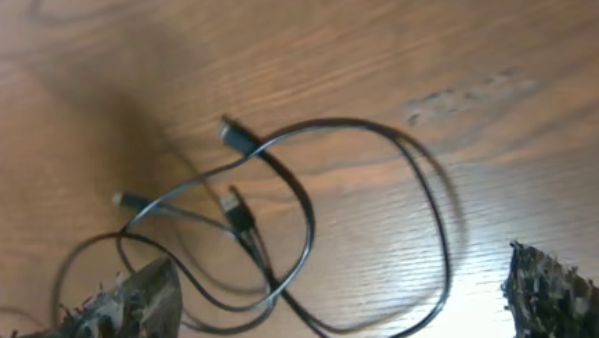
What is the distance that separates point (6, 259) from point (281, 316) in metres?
0.386

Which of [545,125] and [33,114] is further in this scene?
[33,114]

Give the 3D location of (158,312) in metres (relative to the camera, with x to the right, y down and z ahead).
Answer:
(-0.025, 0.026, 0.085)

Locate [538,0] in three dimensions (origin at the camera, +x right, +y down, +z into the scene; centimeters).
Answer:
(14.0, -9.8, 24.5)

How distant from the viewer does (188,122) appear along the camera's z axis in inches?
15.41

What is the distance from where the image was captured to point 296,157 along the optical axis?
0.345 m

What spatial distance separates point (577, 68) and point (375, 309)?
213 mm

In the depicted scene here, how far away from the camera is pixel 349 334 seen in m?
0.353

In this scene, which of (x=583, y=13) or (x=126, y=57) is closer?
(x=583, y=13)

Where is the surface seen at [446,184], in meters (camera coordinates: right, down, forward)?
(0.098, 0.010, 0.293)

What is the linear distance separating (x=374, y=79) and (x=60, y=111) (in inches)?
13.38

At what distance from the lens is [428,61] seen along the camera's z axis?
0.283 meters

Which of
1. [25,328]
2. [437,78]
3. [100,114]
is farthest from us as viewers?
[25,328]

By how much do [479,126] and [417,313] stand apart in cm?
14.0

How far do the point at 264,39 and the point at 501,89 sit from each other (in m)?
0.175

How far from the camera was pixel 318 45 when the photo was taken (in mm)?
319

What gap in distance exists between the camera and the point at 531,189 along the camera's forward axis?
0.267 metres

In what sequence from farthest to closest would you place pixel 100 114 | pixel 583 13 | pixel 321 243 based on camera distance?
pixel 100 114 → pixel 321 243 → pixel 583 13

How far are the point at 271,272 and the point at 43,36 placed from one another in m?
0.334

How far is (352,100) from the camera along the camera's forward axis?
0.314 m

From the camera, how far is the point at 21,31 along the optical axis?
479mm

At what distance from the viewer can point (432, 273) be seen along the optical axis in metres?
0.310

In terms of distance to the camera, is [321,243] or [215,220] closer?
[321,243]
